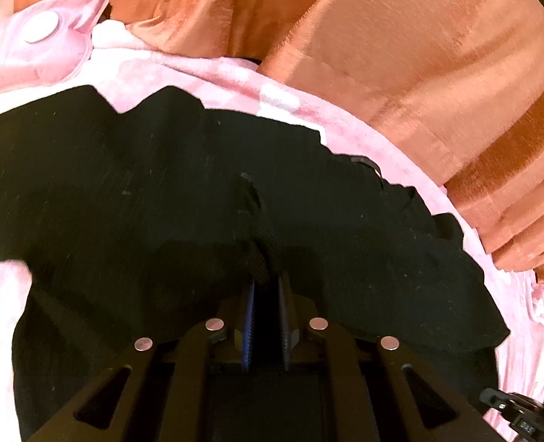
Input: Say which is nearer to the lens: the black garment @ (151, 184) or the pink blanket @ (197, 74).
Output: the black garment
Input: the depth at the point at (404, 130)?
Output: 9 in
Input: Depth estimate for the point at (407, 131), please.
Output: 9 in
Input: Depth check: is the point at (321, 347) in front of the point at (162, 65) from the camera's point of view?
Output: yes
Input: Which lies at a shorter distance from the camera: the point at (405, 373) or the point at (442, 142)?
Output: the point at (405, 373)
Input: Say the depth of the point at (222, 46).
Output: 7 in
Input: Estimate the distance that separates the point at (442, 142) and the black garment @ (151, 184).
Output: 12 in
